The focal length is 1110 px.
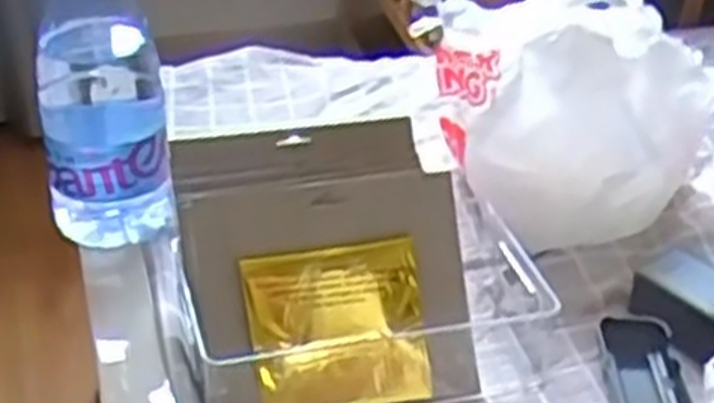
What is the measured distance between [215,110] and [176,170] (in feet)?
1.127

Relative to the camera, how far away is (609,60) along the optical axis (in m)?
0.911

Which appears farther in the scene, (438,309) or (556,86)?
(556,86)

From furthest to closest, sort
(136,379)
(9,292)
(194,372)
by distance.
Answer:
(9,292) > (136,379) > (194,372)

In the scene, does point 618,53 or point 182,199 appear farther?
point 618,53

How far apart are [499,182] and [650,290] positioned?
151mm

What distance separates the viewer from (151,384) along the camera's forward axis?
1089mm

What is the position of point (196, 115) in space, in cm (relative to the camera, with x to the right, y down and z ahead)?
(-16.7, -9.0, 114.6)

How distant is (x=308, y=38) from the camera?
2.064 m

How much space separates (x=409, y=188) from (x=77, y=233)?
0.978ft

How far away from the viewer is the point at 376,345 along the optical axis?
2.577 feet

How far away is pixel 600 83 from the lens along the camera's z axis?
2.983ft

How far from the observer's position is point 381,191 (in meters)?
0.817

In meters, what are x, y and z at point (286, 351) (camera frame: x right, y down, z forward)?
(-0.050, 0.105, 0.771)

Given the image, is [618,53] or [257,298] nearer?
[257,298]

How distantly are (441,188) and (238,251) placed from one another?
0.507 ft

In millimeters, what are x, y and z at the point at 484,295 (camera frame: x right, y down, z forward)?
(103, 76, 900)

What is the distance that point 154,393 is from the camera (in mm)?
1102

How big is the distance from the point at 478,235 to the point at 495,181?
0.050m

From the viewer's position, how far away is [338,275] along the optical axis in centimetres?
78.4

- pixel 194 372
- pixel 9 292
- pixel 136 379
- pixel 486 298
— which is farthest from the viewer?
pixel 9 292

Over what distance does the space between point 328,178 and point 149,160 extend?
0.157 meters

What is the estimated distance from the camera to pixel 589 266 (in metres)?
0.924
